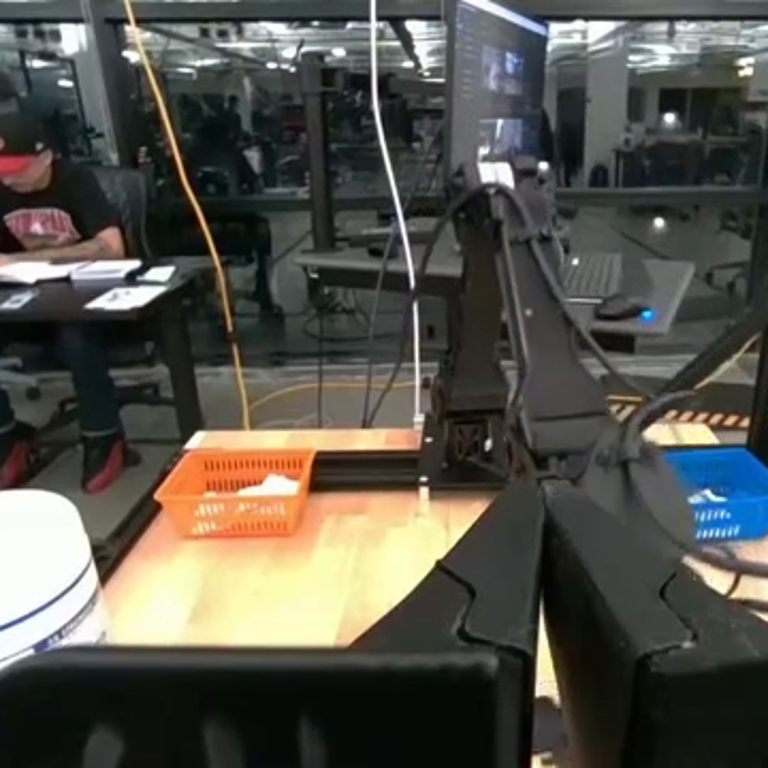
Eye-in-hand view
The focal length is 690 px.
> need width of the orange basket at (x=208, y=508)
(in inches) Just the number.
6.5
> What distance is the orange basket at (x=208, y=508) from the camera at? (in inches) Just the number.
29.4
